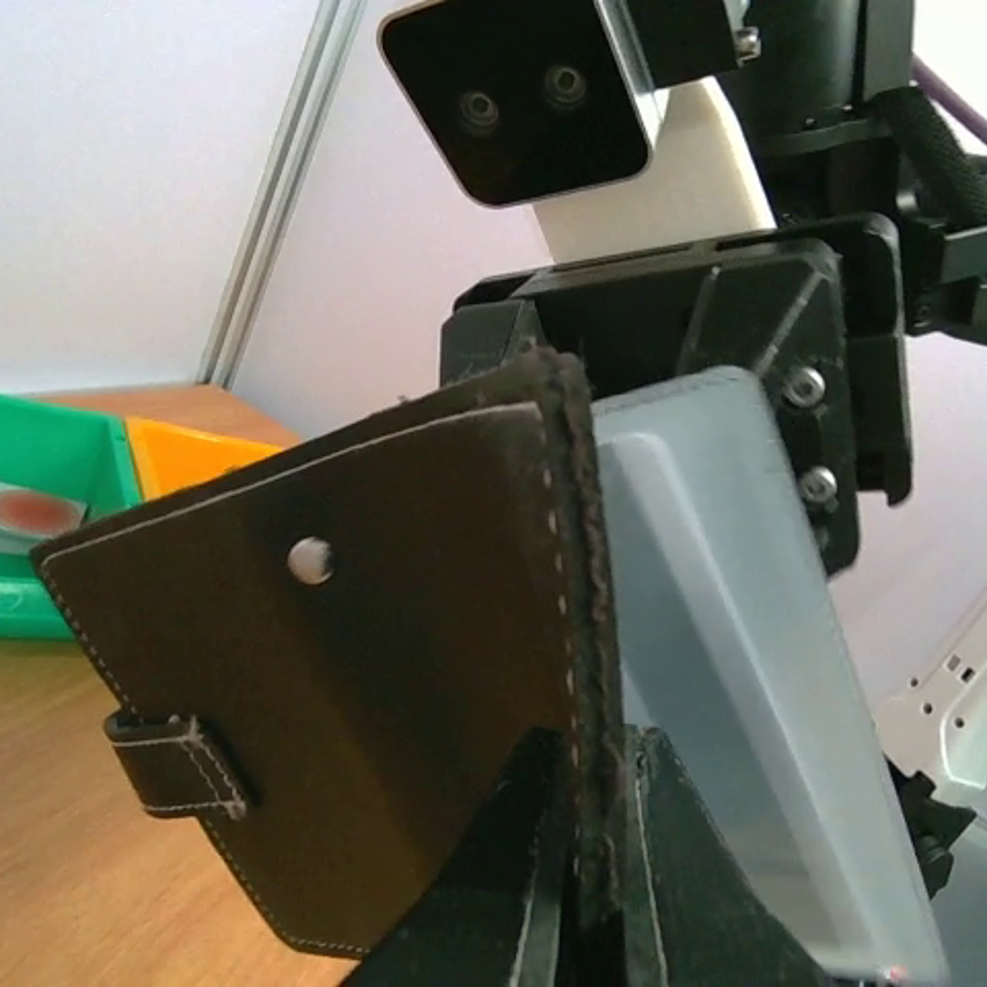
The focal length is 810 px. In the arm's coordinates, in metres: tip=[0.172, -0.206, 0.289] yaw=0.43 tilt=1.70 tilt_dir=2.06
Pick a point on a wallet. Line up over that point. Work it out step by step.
Wallet: pixel (332, 632)
Going straight down, the gripper lands: below the image
Offset right in the image ≈ -0.035 m
Offset up in the image ≈ 0.005 m
Image right, in the arm's axes = (cos(yaw), sin(yaw)) = (cos(0.43), sin(0.43)) = (0.909, 0.417)
Image up, in the arm's axes = (-sin(yaw), cos(yaw)) = (-0.417, 0.909)
Move = offset right × image right + offset up × image up = -0.035 × (0.909, 0.417) + 0.005 × (-0.417, 0.909) = (-0.034, -0.010) m
Target = tip + move = (0.172, -0.206) + (-0.034, -0.010) = (0.138, -0.216) m
Length of the move = √((-0.034)² + (-0.010)²) = 0.035 m
Lined up to begin with (within 0.02 m)? 0.035 ≥ 0.02, so no
